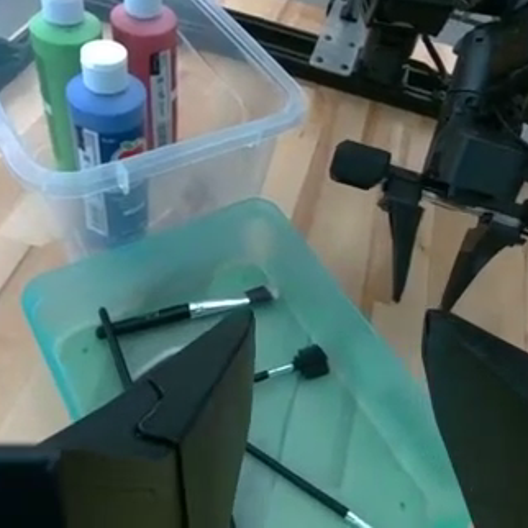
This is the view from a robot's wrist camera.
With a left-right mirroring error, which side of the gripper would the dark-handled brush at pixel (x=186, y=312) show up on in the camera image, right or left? Right.
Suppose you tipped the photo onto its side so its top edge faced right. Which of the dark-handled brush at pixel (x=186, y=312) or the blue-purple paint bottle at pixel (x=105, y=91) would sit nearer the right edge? The blue-purple paint bottle.
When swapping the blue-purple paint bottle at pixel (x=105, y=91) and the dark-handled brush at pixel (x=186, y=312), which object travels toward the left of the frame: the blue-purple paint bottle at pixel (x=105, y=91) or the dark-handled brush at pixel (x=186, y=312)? The dark-handled brush.
